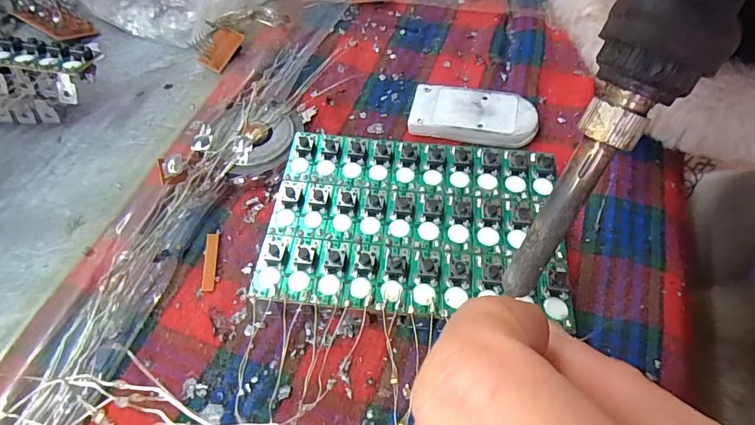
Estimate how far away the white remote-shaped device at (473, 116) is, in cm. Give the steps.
Endpoints: (410, 109), (538, 124)
True size ≈ 5.4 cm
Size in pixels = √((538 - 410)² + (124 - 109)²) = 129 px
Focal length ≈ 450 px
Distance = focal length × true size / size in pixels = 450 × 5.4 / 129 = 18.8 cm
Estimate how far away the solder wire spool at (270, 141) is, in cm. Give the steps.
Endpoints: (217, 130), (303, 129)
True size ≈ 3.4 cm
Size in pixels = √((303 - 217)² + (130 - 129)²) = 86 px
Distance = focal length × true size / size in pixels = 450 × 3.4 / 86 = 17.8 cm
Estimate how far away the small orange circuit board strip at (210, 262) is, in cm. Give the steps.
Endpoints: (212, 233), (207, 292)
True size ≈ 2.1 cm
Size in pixels = √((212 - 207)² + (292 - 233)²) = 59 px
Distance = focal length × true size / size in pixels = 450 × 2.1 / 59 = 16.0 cm
